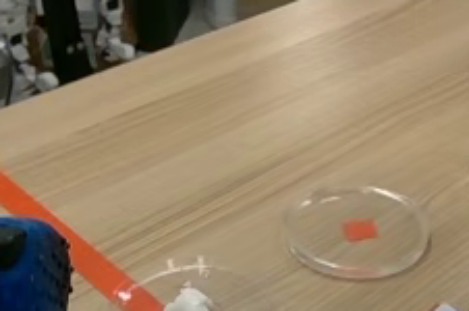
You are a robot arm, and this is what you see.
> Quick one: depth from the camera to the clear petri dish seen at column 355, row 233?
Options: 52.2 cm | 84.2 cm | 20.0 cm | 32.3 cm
52.2 cm
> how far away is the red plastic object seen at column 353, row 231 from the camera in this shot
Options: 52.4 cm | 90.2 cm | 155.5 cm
52.4 cm
